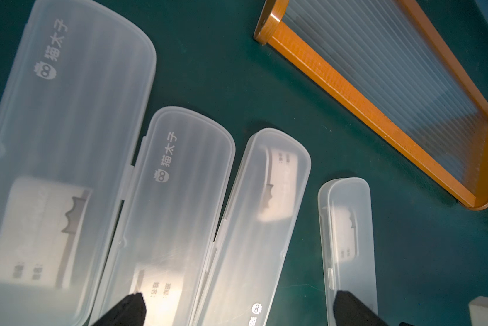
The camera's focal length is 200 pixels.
- If the logo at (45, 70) were reflected across the gripper in the camera view, which side of the gripper would it end up on, left or right?
= right
- Suppose the picture is rotated 360 degrees. Which side of the gripper would the logo then be on, right or left?
= left
